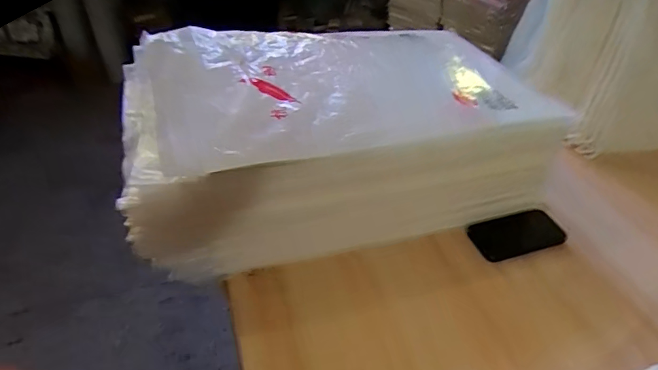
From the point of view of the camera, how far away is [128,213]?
0.519 meters

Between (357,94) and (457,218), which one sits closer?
(357,94)

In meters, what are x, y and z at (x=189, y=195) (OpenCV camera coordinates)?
(-0.156, 0.012, 0.514)

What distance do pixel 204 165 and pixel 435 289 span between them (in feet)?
1.111

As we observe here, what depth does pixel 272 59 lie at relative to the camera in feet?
1.982

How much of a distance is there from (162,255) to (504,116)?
0.501 metres

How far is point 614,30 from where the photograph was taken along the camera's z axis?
74.8 centimetres

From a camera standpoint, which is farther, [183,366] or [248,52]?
[183,366]

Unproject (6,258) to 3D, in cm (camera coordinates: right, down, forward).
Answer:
(-125.2, 28.8, 182.4)

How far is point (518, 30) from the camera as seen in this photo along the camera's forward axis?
987mm

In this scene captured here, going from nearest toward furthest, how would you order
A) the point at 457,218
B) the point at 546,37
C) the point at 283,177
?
the point at 283,177 → the point at 457,218 → the point at 546,37

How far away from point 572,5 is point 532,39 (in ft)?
0.388

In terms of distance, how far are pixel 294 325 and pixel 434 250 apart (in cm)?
23.1

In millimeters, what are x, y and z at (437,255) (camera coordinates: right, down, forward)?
(158, 103, 638)

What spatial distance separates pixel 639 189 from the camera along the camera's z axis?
769 mm

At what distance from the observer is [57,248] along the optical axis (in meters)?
1.852

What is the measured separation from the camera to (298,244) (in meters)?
0.623

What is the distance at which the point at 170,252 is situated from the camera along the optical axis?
56.0cm

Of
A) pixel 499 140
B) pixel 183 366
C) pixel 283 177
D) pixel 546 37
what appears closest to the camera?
pixel 283 177

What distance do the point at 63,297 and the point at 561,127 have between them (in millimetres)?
1675

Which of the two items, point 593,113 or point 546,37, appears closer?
point 593,113

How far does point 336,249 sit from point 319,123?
193 mm

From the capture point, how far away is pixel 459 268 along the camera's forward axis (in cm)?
62.8
